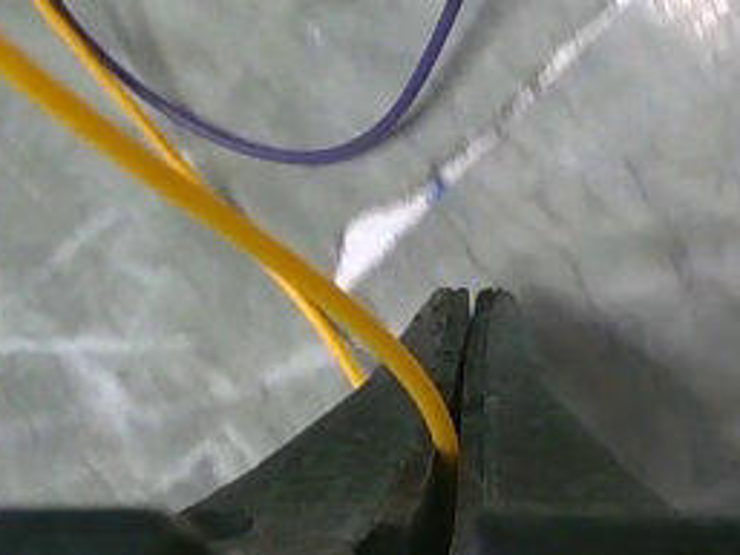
Seen from the camera, the spot at pixel (x=704, y=332) lies at a depth of 0.140 meters.
Along the camera's viewing axis, the spot at pixel (x=136, y=464) is 0.210 meters out.
The z-distance from the camera to the spot at pixel (x=709, y=475) is 0.146 meters.
From the viewpoint of this photo, the spot at pixel (x=274, y=191) is 0.173 meters away.
